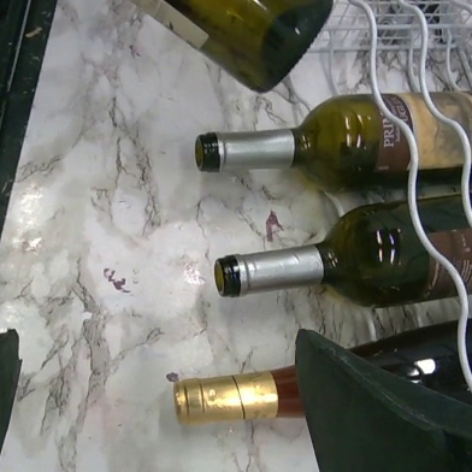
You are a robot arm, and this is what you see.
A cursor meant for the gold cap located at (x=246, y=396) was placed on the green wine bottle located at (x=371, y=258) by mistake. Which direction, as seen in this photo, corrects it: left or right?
left
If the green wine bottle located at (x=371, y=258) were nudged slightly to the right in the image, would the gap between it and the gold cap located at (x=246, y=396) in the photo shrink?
no
